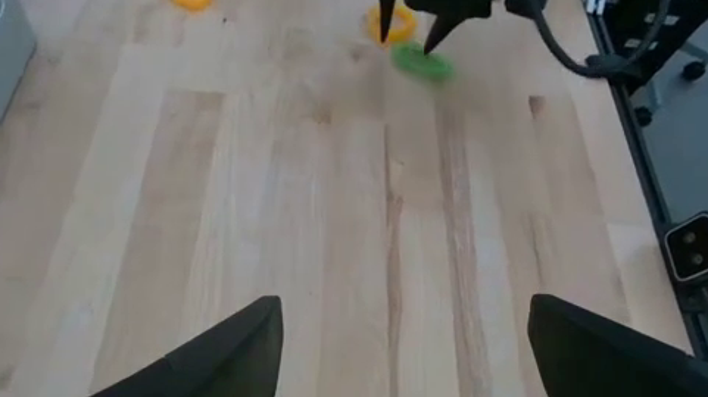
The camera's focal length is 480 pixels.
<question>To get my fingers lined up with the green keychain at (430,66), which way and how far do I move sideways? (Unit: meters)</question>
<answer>0.058 meters right.</answer>
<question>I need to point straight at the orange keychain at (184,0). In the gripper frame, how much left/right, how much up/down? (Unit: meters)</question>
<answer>It's 0.175 meters left and 0.105 meters up.</answer>
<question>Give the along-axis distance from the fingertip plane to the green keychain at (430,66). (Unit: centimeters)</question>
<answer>38.0 centimeters forward.</answer>
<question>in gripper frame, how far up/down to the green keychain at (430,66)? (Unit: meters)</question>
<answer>Shift 0.046 meters up.</answer>
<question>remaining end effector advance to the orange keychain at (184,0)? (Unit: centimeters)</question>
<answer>Estimated 39.8 centimeters.</answer>
